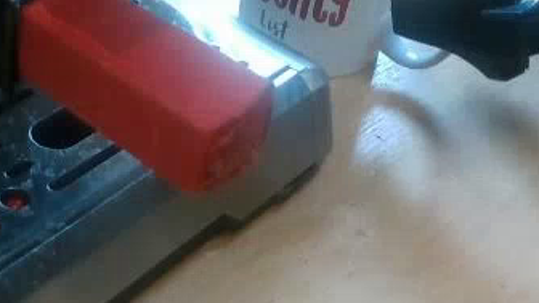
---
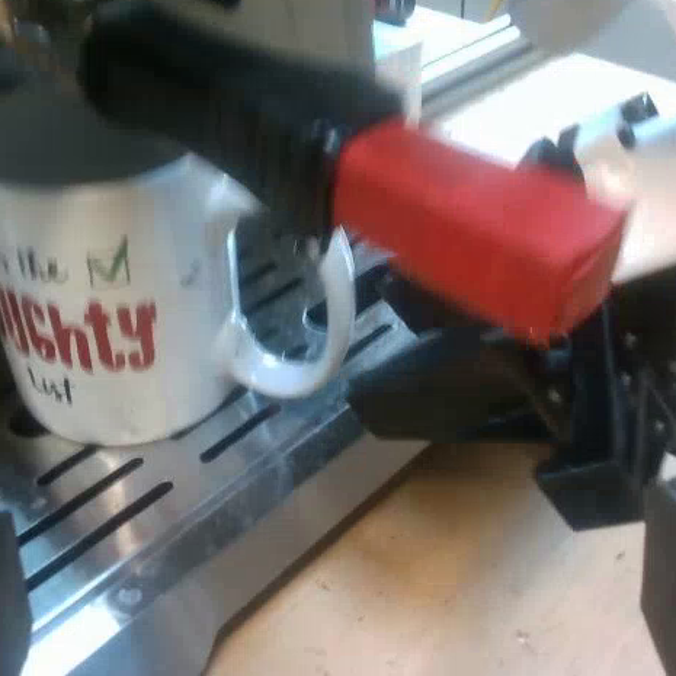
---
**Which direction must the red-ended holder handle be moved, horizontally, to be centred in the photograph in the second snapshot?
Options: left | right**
left

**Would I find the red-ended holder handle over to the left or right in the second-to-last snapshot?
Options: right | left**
left

